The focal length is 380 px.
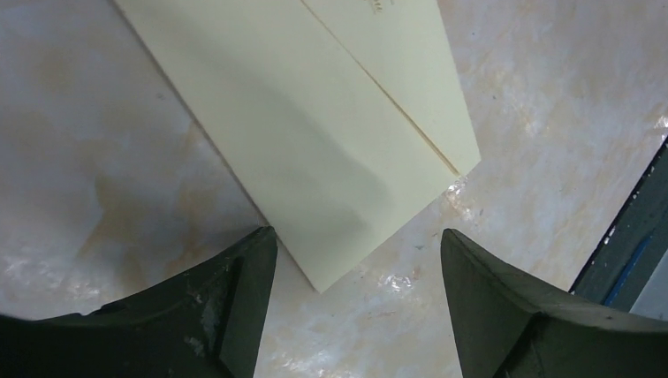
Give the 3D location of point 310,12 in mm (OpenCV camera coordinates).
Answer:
(-8, -63, 137)

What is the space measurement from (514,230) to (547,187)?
37 millimetres

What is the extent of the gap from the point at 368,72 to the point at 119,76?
8.8 centimetres

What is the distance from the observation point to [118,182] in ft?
0.408

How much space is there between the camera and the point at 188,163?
0.133 metres

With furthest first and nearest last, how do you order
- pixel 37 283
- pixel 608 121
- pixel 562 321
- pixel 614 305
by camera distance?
pixel 614 305 > pixel 608 121 > pixel 37 283 > pixel 562 321

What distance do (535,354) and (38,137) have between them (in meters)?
0.136

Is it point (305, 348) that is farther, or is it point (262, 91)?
point (305, 348)

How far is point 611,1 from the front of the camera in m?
0.220

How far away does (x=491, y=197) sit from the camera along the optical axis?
21.7 centimetres

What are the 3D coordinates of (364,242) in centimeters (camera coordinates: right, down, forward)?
(1.5, 2.5, 18.0)

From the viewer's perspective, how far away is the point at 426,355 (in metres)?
0.228

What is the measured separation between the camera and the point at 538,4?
19.2 centimetres

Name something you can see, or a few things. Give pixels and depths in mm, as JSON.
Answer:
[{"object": "envelope", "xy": [328, 147], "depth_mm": 156}]

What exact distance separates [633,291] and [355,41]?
38.6cm

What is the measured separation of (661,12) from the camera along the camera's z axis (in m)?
0.251

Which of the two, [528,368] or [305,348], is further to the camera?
[305,348]

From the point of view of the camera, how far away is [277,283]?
0.534ft
